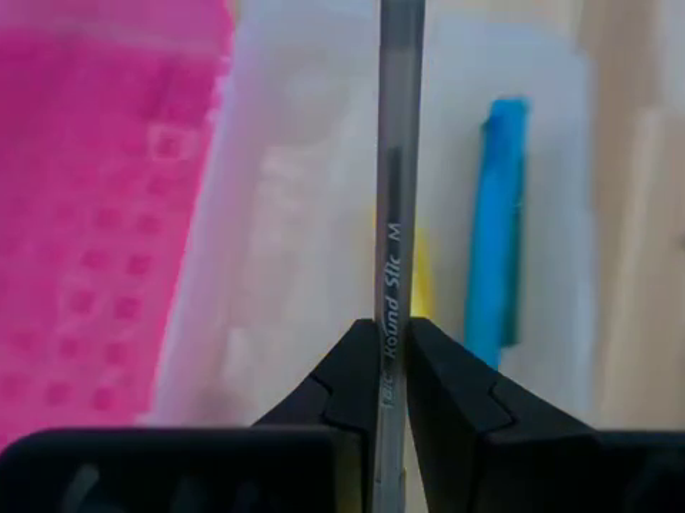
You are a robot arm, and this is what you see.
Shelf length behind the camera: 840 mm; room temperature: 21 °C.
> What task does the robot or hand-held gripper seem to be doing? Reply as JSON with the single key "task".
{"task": "picking up a pen or placing it in a container"}
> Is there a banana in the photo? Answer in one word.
No
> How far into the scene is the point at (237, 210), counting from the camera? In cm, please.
around 18.5 cm
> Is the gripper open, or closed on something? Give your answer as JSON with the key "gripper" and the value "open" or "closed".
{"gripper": "closed"}
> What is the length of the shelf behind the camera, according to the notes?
840 mm
